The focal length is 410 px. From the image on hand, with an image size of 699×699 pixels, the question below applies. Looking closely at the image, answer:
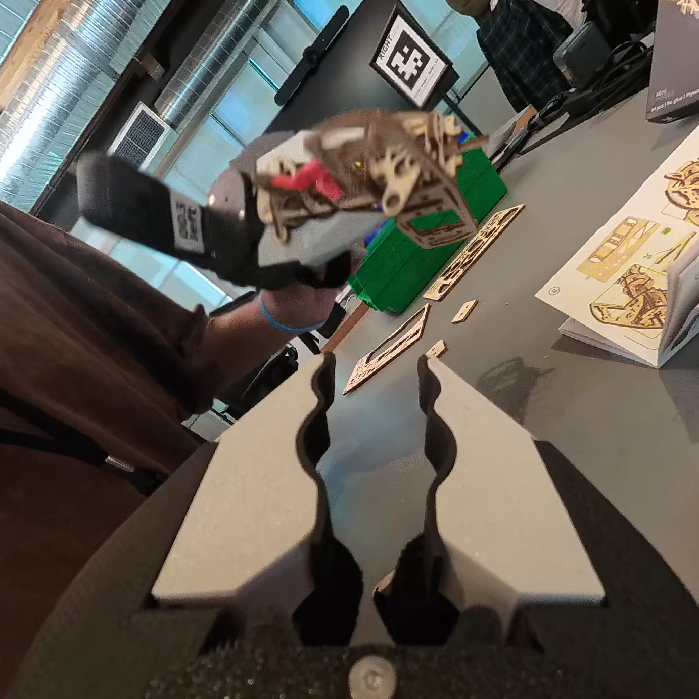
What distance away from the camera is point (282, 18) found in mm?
4832

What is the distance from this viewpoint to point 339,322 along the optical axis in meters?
1.087

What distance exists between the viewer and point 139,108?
14.195 feet

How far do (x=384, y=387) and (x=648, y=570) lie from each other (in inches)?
17.35

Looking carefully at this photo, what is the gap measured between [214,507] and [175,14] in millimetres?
5591

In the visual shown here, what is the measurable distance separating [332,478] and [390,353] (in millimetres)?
208

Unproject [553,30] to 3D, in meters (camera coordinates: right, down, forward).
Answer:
(1.123, -1.676, 2.355)

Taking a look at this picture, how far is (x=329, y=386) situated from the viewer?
12.3 cm

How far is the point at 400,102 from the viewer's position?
3.785m

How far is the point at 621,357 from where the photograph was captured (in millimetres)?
211

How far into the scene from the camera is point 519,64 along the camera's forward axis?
2643mm

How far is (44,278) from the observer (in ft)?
1.245

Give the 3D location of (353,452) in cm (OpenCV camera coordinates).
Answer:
(0.8, 11.7, 43.3)

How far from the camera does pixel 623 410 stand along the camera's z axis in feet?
0.604

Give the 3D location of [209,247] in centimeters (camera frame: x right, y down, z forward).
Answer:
(-10.2, -7.1, 32.9)

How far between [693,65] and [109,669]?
45.9cm
